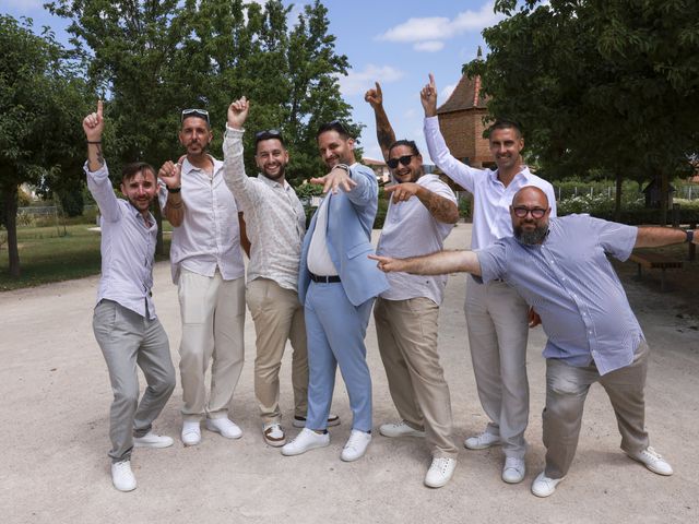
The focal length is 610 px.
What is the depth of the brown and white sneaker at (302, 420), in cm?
472.7
